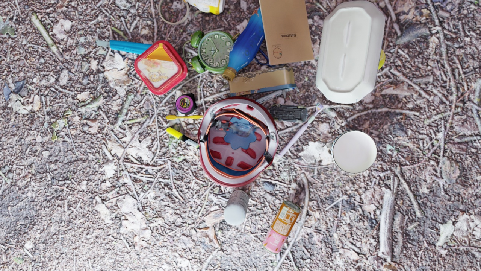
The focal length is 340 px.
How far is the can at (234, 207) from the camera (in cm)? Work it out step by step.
Opposite edges: (239, 189), (232, 225)
True span across the line of sight ≈ 10.0 cm
Apparent span = sqrt((239 - 232)^2 + (225 - 189)^2) = 37 px
Distance = focal length * true span / apparent span = 340 * 10.0 / 37 = 91.9 cm
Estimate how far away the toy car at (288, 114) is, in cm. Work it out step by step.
Opposite edges: (269, 112), (308, 114)
True span across the line of sight ≈ 10.8 cm
Apparent span = sqrt((308 - 269)^2 + (114 - 112)^2) = 39 px
Distance = focal length * true span / apparent span = 340 * 10.8 / 39 = 94.2 cm
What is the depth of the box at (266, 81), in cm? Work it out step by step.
Opposite edges: (229, 85), (294, 76)
True span across the line of sight ≈ 17.4 cm
Apparent span = sqrt((294 - 229)^2 + (85 - 76)^2) = 66 px
Distance = focal length * true span / apparent span = 340 * 17.4 / 66 = 89.6 cm
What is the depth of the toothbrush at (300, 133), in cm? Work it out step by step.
Opposite edges: (321, 104), (280, 158)
True span across the line of sight ≈ 19.2 cm
Apparent span = sqrt((321 - 280)^2 + (158 - 104)^2) = 68 px
Distance = focal length * true span / apparent span = 340 * 19.2 / 68 = 96.0 cm
